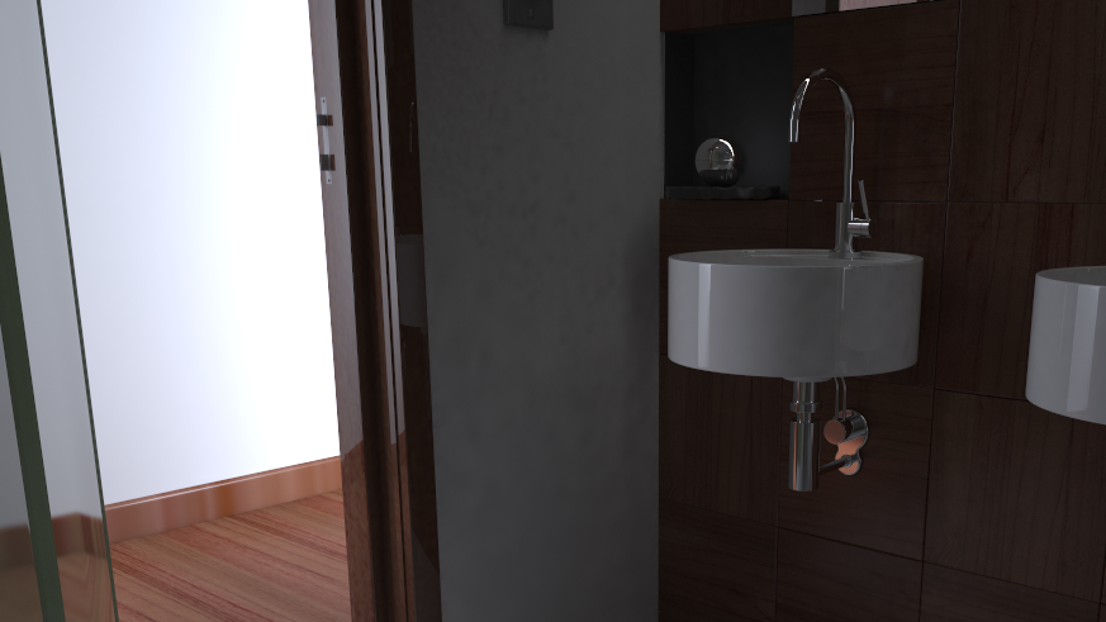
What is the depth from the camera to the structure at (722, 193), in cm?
218.2
